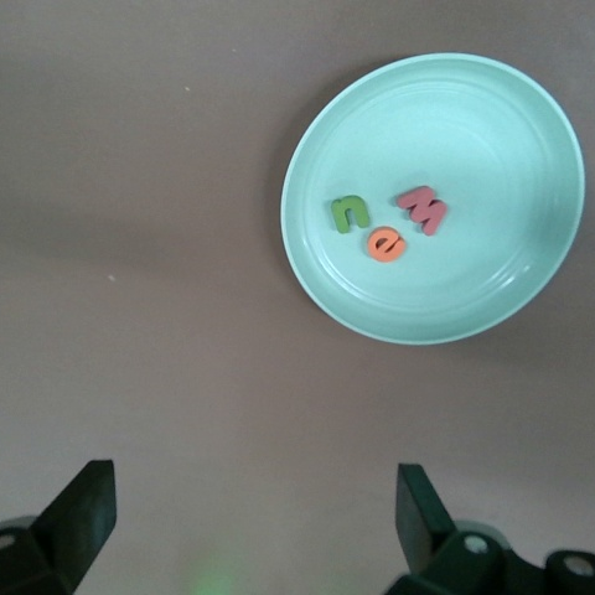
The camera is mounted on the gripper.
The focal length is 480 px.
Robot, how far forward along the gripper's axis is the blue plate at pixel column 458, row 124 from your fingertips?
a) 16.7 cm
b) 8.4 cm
a
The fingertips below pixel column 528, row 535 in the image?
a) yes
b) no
b
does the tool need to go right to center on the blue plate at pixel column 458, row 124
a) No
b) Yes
b
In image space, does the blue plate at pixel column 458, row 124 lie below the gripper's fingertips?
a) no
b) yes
a
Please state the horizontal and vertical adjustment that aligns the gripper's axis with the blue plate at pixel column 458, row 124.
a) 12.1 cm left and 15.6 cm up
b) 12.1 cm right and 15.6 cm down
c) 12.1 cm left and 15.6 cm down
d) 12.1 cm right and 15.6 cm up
d
